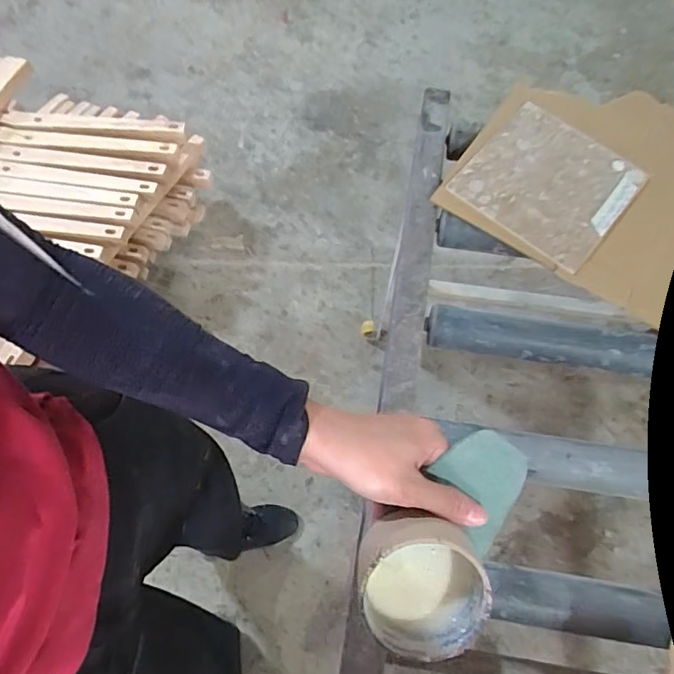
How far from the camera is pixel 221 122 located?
5.253 feet

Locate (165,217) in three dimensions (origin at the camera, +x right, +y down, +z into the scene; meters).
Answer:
(-0.411, -0.285, 1.206)

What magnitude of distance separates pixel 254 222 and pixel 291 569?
93.8cm

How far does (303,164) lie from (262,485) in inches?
36.93

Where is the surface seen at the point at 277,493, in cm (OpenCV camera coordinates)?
(-14.4, 37.9, 122.2)

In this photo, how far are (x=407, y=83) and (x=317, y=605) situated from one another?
145.2 cm

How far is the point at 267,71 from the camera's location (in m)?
1.61

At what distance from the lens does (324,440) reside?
0.32 meters

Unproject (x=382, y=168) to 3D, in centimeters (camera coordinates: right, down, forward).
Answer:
(13.5, -49.6, 148.1)

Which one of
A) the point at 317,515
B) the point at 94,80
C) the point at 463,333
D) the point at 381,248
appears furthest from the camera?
the point at 94,80

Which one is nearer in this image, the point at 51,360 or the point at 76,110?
the point at 51,360

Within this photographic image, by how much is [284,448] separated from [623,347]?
0.46m

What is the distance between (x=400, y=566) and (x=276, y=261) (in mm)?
1164

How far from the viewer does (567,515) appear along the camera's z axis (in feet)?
3.82

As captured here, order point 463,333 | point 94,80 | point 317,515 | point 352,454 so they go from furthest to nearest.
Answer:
point 94,80, point 317,515, point 463,333, point 352,454

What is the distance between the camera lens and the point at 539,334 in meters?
0.61

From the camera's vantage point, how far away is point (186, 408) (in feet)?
1.11

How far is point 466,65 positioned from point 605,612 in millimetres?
1532

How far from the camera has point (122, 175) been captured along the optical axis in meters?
1.11

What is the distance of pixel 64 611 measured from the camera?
1.050ft

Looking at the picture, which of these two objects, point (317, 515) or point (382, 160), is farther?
point (382, 160)

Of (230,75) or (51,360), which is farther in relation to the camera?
(230,75)

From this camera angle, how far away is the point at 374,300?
135.4 centimetres
